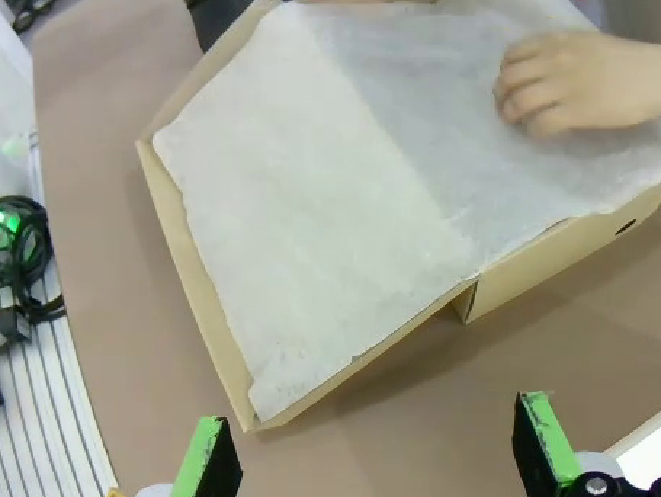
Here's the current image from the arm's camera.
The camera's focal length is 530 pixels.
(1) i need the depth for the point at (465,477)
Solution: About 38.7 centimeters from the camera.
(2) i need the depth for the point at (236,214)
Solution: About 49.4 centimeters from the camera.
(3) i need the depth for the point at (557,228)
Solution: About 33.6 centimeters from the camera.
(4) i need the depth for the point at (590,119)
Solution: About 33.1 centimeters from the camera.
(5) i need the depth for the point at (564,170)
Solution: About 35.7 centimeters from the camera.
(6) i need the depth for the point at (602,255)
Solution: About 44.6 centimeters from the camera.
